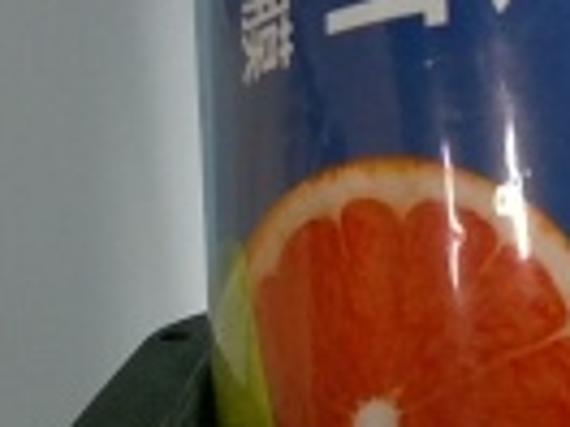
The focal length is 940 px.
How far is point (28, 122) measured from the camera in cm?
23.0

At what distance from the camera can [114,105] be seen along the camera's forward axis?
0.24 meters

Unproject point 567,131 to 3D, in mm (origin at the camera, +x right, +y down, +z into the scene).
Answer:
(18, -5, 58)

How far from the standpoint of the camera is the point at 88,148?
0.23 metres

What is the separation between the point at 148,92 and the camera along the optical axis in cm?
24.0

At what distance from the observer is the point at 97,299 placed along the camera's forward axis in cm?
22.9

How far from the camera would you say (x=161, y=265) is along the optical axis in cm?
23.4

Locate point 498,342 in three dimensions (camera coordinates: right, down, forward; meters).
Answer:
(0.013, 0.008, 0.056)

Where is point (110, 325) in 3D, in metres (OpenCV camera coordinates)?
(-0.040, 0.027, 0.229)

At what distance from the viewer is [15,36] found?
9.14 inches

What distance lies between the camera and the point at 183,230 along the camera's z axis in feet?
0.78

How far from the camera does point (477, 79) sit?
2.37 inches
